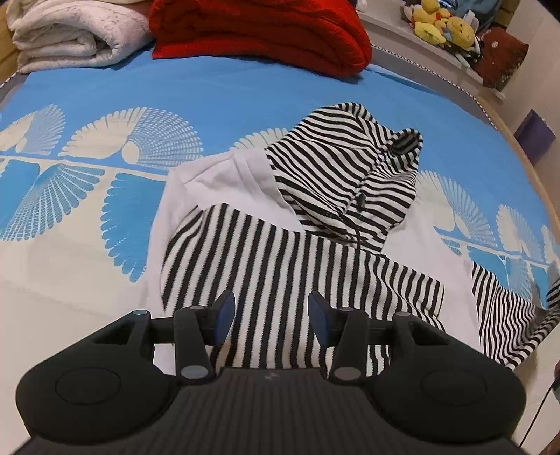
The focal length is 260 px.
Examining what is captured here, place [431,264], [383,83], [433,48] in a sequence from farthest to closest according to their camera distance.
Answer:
[433,48]
[383,83]
[431,264]

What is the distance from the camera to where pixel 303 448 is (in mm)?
37

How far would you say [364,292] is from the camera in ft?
0.999

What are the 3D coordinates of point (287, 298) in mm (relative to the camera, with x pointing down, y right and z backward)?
(72, 12, -287)

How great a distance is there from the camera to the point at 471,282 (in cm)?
35.8

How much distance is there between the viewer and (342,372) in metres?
0.061

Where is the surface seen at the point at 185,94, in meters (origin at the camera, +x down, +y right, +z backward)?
(-0.283, -0.185, -0.449)

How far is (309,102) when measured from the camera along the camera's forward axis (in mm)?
503

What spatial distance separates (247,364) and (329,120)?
0.412 meters

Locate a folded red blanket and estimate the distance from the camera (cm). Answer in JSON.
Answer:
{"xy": [259, 31], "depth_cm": 48.5}

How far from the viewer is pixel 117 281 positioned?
0.261m

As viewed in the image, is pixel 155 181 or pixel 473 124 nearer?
pixel 155 181

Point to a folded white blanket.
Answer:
(77, 31)

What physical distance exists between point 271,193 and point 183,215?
11.7 cm

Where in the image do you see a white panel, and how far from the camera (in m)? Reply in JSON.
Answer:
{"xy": [217, 182], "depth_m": 0.332}

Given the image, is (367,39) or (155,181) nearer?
(155,181)

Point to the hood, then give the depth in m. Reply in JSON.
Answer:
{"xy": [346, 174], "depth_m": 0.381}

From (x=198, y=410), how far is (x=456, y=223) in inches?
20.80

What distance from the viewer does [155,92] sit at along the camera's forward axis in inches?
17.28

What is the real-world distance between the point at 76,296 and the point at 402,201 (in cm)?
46.5

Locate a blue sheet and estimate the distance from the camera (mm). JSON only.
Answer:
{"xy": [244, 104], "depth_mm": 458}

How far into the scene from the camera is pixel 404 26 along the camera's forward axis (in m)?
0.819
